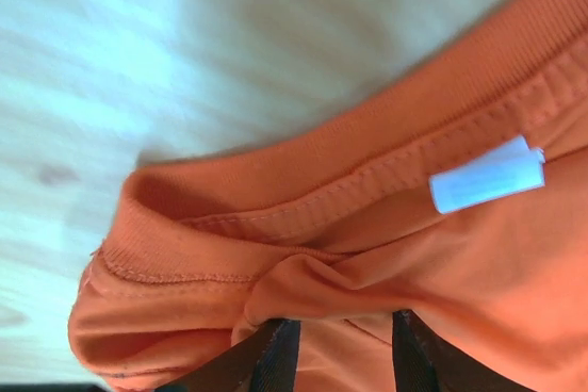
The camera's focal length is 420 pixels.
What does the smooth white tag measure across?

1.2 cm

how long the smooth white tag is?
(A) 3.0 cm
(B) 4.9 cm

A

